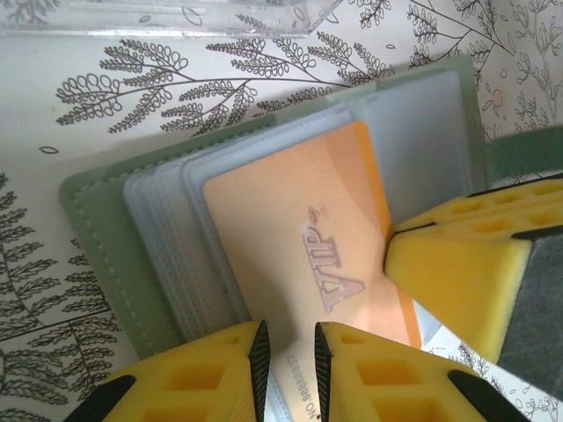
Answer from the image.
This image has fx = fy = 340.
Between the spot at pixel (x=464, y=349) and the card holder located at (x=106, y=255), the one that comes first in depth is the card holder located at (x=106, y=255).
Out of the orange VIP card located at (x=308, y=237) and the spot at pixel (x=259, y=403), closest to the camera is the spot at pixel (x=259, y=403).
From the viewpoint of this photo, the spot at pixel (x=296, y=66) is 0.107 m away.
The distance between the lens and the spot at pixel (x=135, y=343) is 0.086 m.
